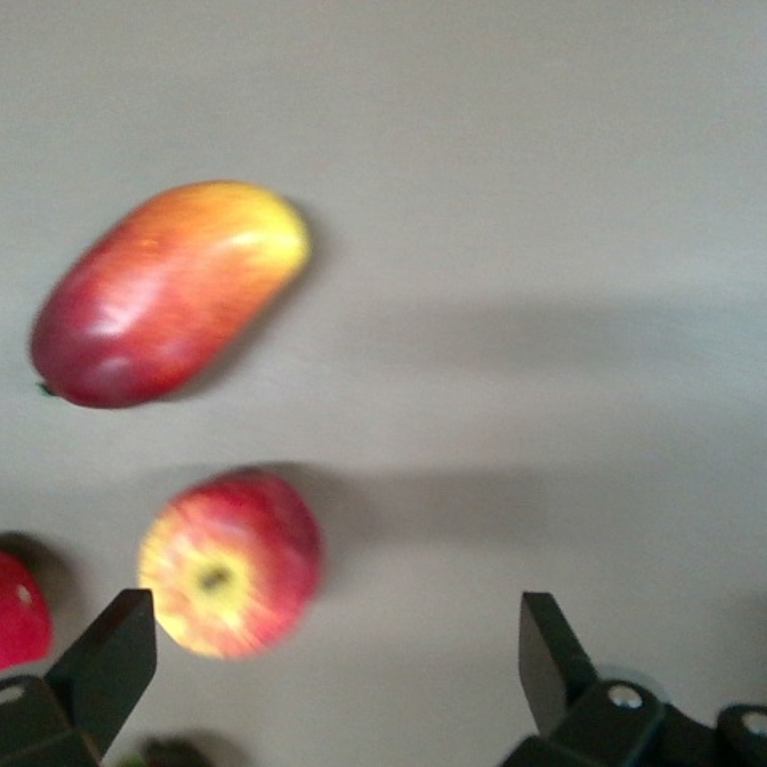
Measured from the fingertips, the oval red-yellow mango at (184, 272) is 140 mm away.
